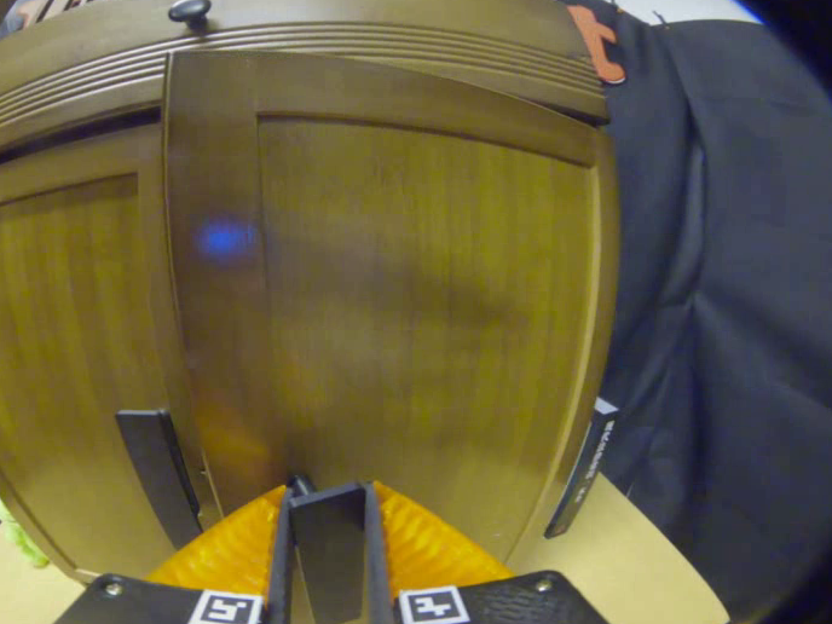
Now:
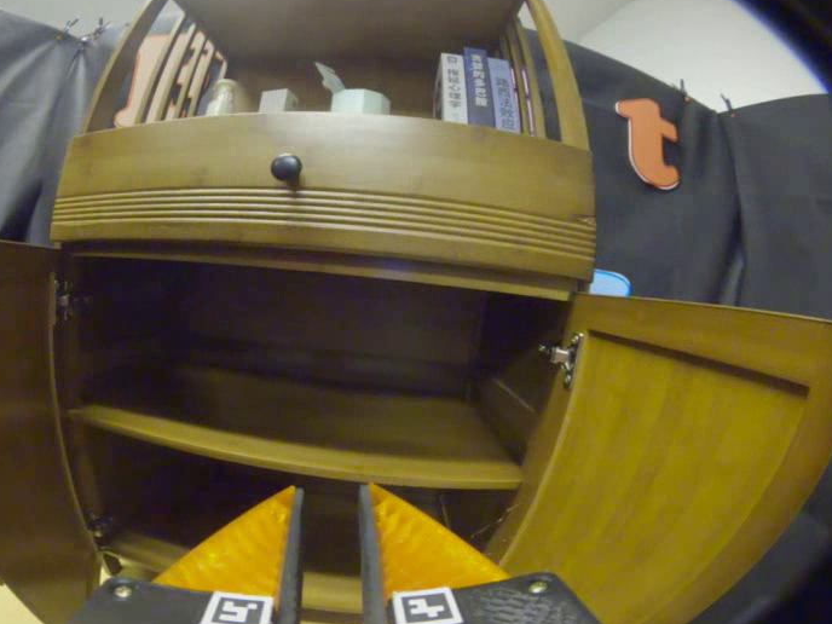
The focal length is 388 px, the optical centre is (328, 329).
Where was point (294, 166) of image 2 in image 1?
[199, 8]
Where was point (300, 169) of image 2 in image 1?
[208, 11]
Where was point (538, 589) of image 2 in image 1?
on the gripper
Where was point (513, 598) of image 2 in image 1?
on the gripper
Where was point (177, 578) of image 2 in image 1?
on the gripper
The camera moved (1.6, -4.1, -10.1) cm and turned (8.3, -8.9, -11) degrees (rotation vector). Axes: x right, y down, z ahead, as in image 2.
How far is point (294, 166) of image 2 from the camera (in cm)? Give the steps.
In image 1: (199, 8)
Lens distortion: too large to triangulate
Depth ~ 25.6 cm
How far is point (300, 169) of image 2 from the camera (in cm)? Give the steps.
In image 1: (208, 11)
Lens distortion: too large to triangulate
Depth ~ 26.0 cm
